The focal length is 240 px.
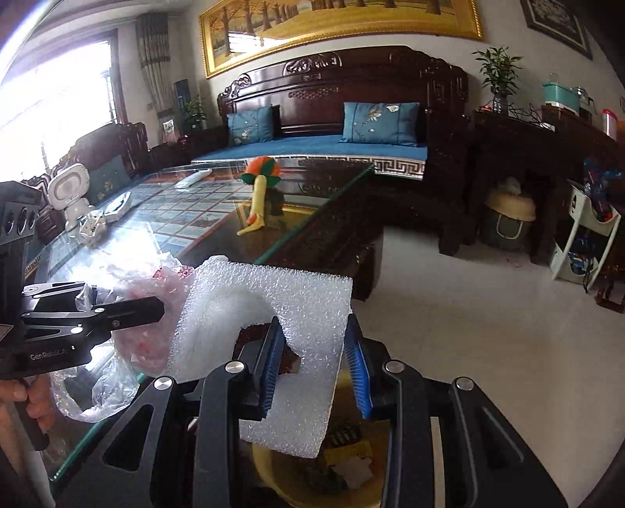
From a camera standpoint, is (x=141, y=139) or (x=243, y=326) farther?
(x=141, y=139)

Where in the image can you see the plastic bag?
(113, 375)

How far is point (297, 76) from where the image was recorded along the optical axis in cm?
141.1

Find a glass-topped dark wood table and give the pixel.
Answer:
[188,219]

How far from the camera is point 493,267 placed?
0.94 meters

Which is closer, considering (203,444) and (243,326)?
(203,444)

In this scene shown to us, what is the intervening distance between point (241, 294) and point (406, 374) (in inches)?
3.56

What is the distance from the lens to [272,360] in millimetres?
87

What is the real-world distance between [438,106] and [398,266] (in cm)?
105.1

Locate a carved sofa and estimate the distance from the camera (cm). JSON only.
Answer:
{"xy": [331, 145], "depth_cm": 132.1}

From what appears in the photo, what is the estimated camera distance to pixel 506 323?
0.70 m

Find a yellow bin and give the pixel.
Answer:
(269, 469)

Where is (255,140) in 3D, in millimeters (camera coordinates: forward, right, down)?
(1759, -459, -1005)

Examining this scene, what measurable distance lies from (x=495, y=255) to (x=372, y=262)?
2.643ft

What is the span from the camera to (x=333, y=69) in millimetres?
1271

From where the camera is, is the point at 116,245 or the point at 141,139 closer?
the point at 116,245

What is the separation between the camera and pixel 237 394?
0.07 m

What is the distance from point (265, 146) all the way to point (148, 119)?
5.260 feet

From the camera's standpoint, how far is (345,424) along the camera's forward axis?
1.722 ft

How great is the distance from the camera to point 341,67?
4.053 ft

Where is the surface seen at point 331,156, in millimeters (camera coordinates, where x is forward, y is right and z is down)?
(1110, 101, -529)
